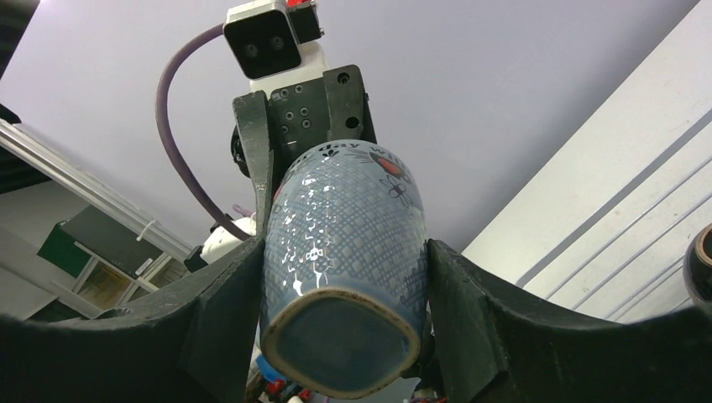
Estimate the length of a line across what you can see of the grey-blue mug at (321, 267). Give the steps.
True span: about 5.4 cm
Endpoints: (264, 264), (425, 274)
Apparent span = sqrt((425 - 264)^2 + (274 - 264)^2) = 161 px
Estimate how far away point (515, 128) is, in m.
0.728
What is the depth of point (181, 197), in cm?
77.2
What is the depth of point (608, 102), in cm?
65.2
